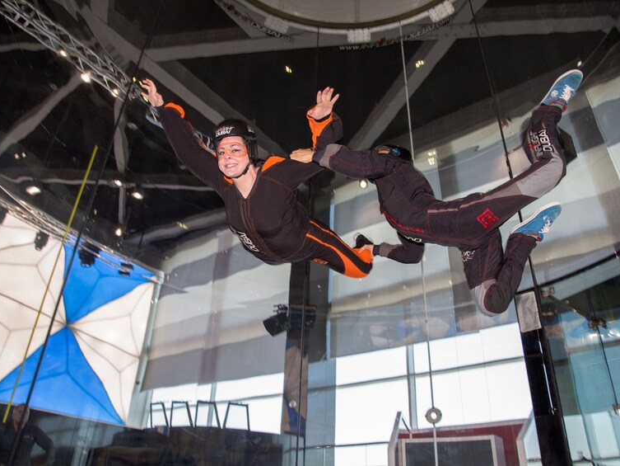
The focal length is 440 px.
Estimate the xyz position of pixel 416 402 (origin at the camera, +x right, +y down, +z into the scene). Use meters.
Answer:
(0.75, 1.18, 3.03)

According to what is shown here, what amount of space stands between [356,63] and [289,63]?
681 mm

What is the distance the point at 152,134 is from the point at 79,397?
2089mm

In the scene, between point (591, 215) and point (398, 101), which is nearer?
point (591, 215)

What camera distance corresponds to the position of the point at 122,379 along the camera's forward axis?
3241 millimetres

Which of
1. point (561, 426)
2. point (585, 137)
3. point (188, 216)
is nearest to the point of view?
point (561, 426)

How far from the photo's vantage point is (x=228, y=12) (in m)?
4.09

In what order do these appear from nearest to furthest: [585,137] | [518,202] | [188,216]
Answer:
[518,202]
[585,137]
[188,216]

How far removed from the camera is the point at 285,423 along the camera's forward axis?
11.0 feet

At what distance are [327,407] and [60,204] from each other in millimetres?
2444

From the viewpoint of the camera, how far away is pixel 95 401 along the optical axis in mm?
3056

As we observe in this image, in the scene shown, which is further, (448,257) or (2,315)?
(448,257)

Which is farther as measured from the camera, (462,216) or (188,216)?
(188,216)

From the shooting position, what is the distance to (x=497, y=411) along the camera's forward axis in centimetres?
278

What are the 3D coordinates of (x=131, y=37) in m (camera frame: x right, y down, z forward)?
(-1.42, -1.55, 3.52)

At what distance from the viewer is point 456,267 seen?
11.1ft

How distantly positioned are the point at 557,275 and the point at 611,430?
96 centimetres

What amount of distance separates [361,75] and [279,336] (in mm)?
2693

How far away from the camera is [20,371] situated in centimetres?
268

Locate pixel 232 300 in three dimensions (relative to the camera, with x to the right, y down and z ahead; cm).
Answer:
(-67, 59, 381)

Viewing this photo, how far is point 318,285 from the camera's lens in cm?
396

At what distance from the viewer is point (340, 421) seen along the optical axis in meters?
3.27

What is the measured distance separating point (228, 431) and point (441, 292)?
193 centimetres
